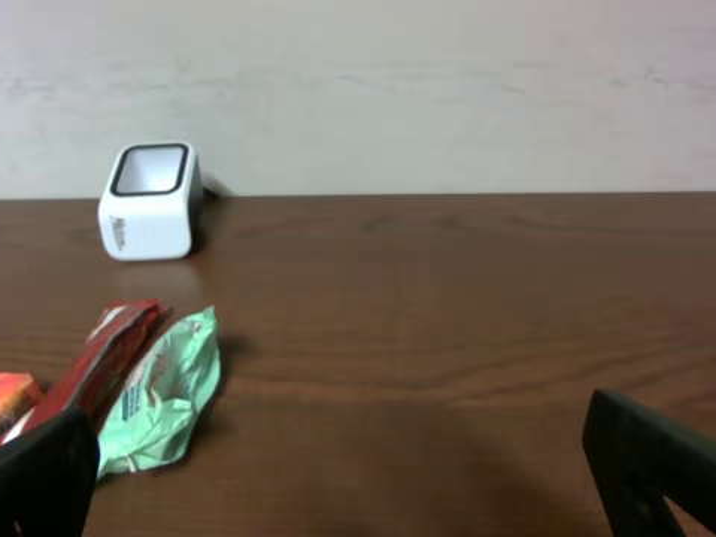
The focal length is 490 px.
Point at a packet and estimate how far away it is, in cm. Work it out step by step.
Location: (170, 385)
Edges: (128, 470), (206, 309)
Size in the image = √((206 - 128)² + (470 - 309)²) = 179 px
True size ≈ 10.6 cm
Distance = focal length × true size / size in the image = 490 × 10.6 / 179 = 29.0 cm
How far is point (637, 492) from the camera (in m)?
0.083
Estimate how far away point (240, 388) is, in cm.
33.4
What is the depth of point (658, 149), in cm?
55.1
